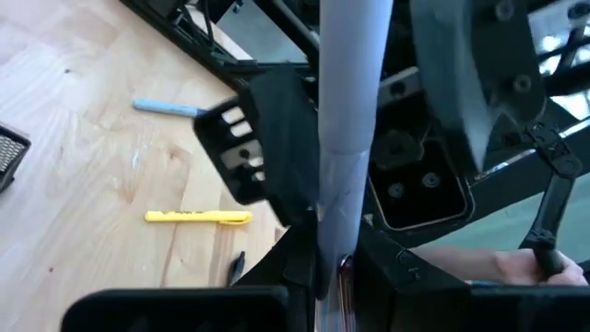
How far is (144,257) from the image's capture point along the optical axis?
0.862ft

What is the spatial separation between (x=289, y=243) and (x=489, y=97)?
0.303 ft

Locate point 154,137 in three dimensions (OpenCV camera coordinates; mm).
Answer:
(-167, -36, 346)

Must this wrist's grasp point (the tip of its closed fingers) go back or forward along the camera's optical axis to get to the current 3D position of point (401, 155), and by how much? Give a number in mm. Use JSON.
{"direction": "forward", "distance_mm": 49}

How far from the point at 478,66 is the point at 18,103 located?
1.108 ft

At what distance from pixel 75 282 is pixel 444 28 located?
0.272m

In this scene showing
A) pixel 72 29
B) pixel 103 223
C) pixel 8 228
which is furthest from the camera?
pixel 72 29

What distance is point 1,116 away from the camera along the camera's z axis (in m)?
0.237

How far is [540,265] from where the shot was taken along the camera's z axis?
402 mm

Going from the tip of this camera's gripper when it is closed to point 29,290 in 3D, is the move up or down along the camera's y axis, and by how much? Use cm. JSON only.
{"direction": "down", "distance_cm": 6.1}

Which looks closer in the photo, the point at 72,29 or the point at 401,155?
the point at 401,155

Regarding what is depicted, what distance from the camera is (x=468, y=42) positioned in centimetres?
10.4

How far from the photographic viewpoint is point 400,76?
0.131m

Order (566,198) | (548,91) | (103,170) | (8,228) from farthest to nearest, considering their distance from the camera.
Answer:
(566,198) → (103,170) → (8,228) → (548,91)

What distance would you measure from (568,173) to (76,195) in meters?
0.731

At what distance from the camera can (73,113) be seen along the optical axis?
286 mm

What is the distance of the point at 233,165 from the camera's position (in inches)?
6.51

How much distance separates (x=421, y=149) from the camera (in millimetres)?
156

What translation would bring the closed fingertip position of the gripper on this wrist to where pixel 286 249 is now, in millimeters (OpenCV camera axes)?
(-13, 1, -35)

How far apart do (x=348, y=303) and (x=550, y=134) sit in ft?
2.150

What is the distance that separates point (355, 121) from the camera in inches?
2.51

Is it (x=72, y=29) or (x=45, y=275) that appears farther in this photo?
(x=72, y=29)

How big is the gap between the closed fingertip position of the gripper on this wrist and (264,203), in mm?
332

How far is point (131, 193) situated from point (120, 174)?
0.022 metres

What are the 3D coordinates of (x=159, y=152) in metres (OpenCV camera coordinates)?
(-0.157, -0.019, 0.340)

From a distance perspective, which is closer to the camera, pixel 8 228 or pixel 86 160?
pixel 8 228

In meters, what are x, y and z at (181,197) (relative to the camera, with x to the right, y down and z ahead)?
(-0.129, 0.032, 0.329)
